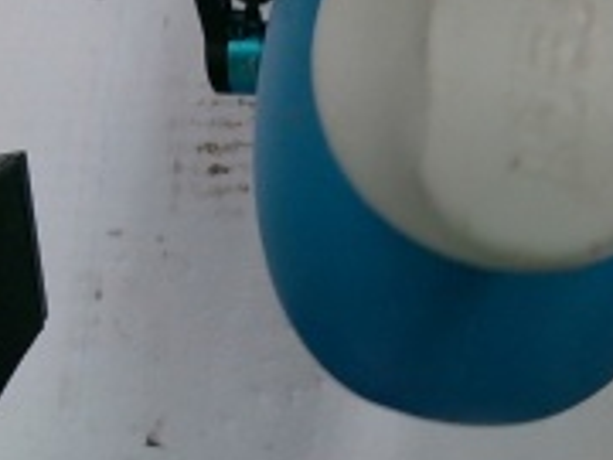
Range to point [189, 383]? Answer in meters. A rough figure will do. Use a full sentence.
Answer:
The camera is separated from point [189, 383] by 0.36 meters.
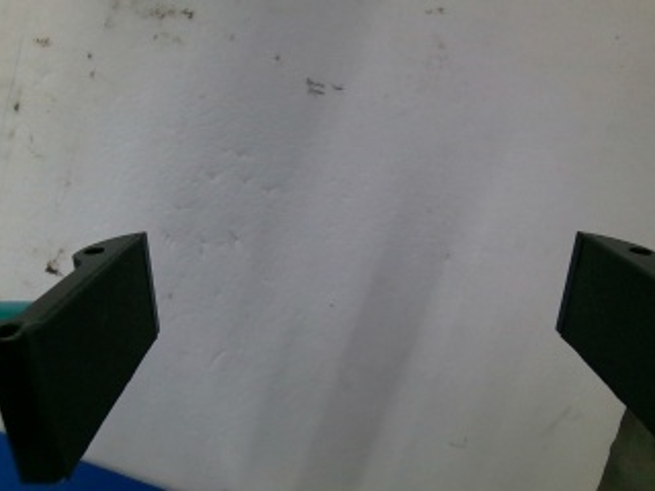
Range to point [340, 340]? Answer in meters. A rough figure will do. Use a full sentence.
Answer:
The camera is separated from point [340, 340] by 0.19 meters.
